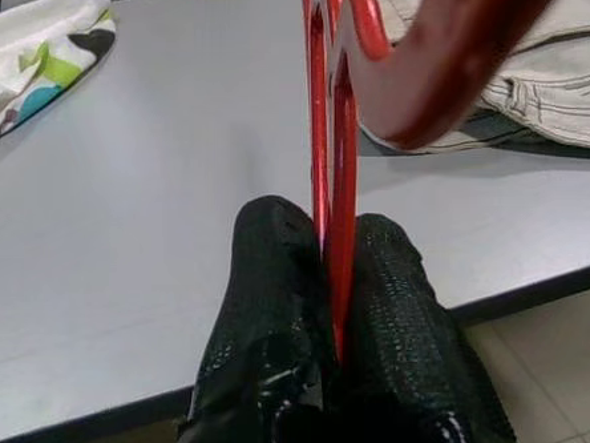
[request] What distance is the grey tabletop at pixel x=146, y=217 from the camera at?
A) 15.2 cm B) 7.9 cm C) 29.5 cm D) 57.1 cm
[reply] C) 29.5 cm
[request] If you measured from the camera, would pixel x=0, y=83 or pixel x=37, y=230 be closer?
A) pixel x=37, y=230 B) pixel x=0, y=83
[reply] A) pixel x=37, y=230
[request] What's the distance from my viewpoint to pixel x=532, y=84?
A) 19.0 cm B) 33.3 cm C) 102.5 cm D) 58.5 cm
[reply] B) 33.3 cm
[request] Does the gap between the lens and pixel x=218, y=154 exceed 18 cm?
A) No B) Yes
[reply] B) Yes
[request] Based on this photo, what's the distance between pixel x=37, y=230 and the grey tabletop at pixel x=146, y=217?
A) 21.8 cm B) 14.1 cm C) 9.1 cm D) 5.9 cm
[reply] D) 5.9 cm
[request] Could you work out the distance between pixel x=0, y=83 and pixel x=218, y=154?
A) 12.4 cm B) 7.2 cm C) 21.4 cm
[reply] C) 21.4 cm
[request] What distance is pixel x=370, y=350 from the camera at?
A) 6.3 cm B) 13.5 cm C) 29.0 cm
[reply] A) 6.3 cm
